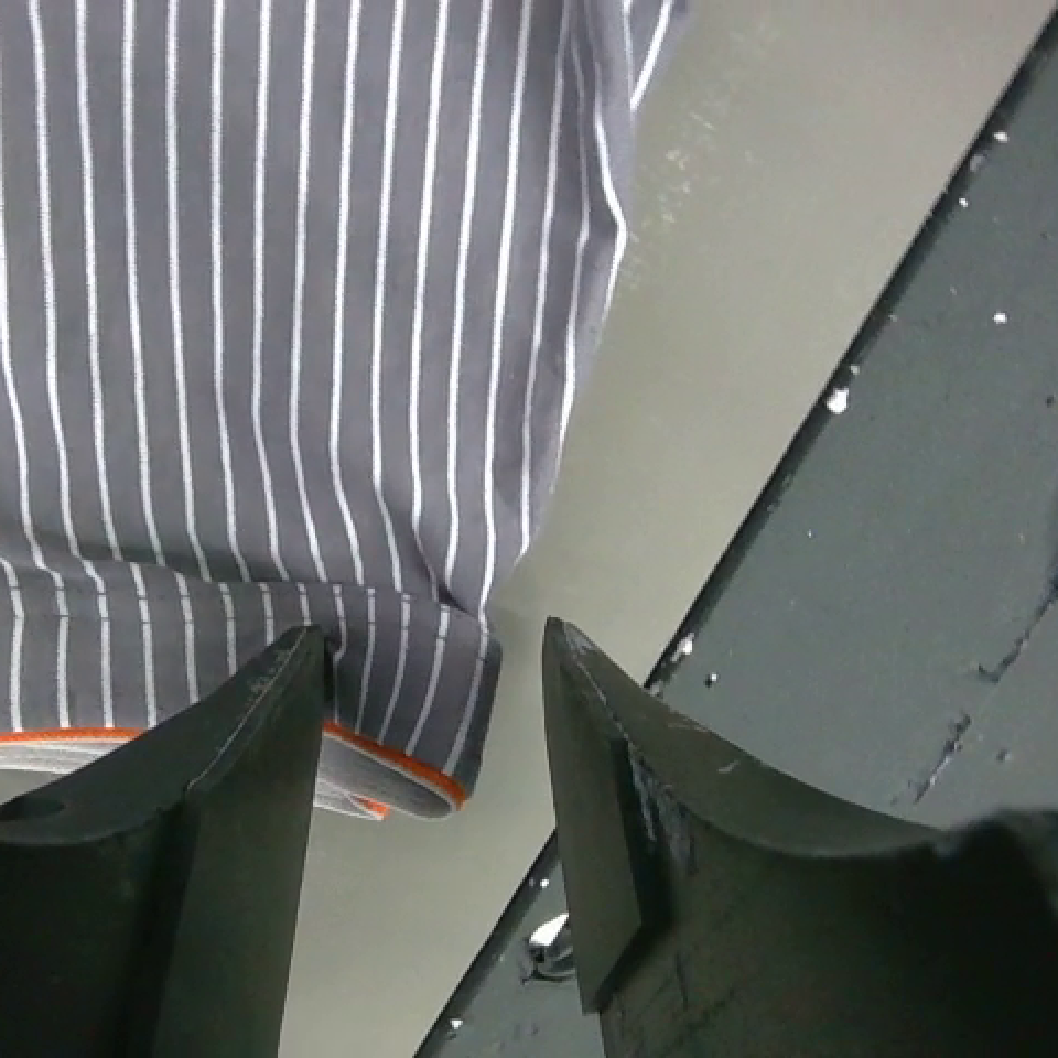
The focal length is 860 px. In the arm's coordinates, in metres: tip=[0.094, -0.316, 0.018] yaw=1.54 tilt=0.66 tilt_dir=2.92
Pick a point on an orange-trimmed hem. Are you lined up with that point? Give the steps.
Orange-trimmed hem: at (371, 748)
Spot straight below the gripper: (428, 638)
Offset right in the picture ≈ -0.010 m
Offset up in the picture ≈ -0.018 m
Picture right, in the arm's axes = (cos(yaw), sin(yaw)) = (cos(1.54), sin(1.54)) = (0.031, 1.000)
Picture up, in the arm's axes = (-sin(yaw), cos(yaw)) = (-1.000, 0.031)
Move = offset right · picture right + offset up · picture up = -0.010 · (0.031, 1.000) + (-0.018) · (-1.000, 0.031) = (0.018, -0.011) m
Target = tip + move = (0.094, -0.316) + (0.018, -0.011) = (0.112, -0.327) m
Distance to move = √(0.018² + (-0.011)²) = 0.021 m
Lined up (within 0.02 m)? 0.021 ≥ 0.02, so no
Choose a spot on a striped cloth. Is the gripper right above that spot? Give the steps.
Striped cloth: at (155, 331)
Spot straight below the gripper: (428, 638)
Offset right in the picture ≈ -0.043 m
Offset up in the picture ≈ 0.053 m
Picture right, in the arm's axes = (cos(yaw), sin(yaw)) = (cos(1.54), sin(1.54)) = (0.031, 1.000)
Picture up, in the arm's axes = (-sin(yaw), cos(yaw)) = (-1.000, 0.031)
Move = offset right · picture right + offset up · picture up = -0.043 · (0.031, 1.000) + 0.053 · (-1.000, 0.031) = (-0.054, -0.041) m
Target = tip + move = (0.094, -0.316) + (-0.054, -0.041) = (0.040, -0.357) m
Distance to move = √((-0.054)² + (-0.041)²) = 0.068 m
Lined up (within 0.02 m)? 0.068 ≥ 0.02, so no
